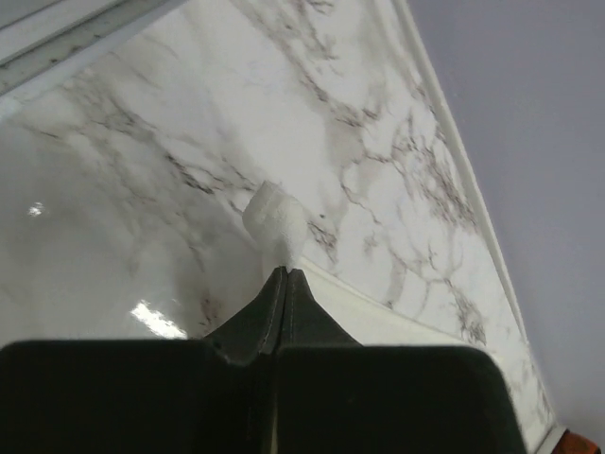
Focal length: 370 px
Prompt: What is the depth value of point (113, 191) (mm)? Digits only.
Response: 163

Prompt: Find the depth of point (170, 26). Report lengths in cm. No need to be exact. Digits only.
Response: 17

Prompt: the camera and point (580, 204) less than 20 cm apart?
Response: No.

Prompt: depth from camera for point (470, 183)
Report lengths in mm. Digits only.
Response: 378

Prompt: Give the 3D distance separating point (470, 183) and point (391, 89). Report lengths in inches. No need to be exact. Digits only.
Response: 6

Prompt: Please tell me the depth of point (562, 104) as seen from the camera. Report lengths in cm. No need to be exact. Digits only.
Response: 29

